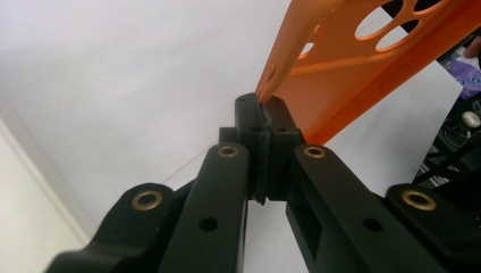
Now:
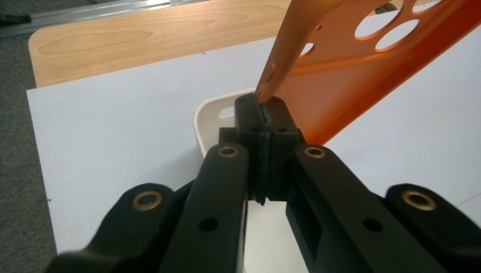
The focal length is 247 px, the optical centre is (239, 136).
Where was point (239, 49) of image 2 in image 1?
out of view
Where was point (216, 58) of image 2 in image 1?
out of view
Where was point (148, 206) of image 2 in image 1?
on the gripper
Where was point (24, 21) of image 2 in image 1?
out of view
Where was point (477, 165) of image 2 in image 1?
hidden
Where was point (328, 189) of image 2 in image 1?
on the gripper
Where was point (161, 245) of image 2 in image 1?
on the gripper
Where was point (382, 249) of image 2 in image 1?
on the gripper
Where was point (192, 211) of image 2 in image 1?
on the gripper
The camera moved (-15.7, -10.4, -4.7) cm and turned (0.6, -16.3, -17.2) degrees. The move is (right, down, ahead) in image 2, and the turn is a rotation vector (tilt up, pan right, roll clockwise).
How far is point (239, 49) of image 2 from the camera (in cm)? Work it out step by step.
Match in image 1: out of view, so can't triangulate
Depth: about 32.8 cm
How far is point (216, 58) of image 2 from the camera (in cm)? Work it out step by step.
Match in image 1: out of view, so can't triangulate
Depth: about 31.8 cm
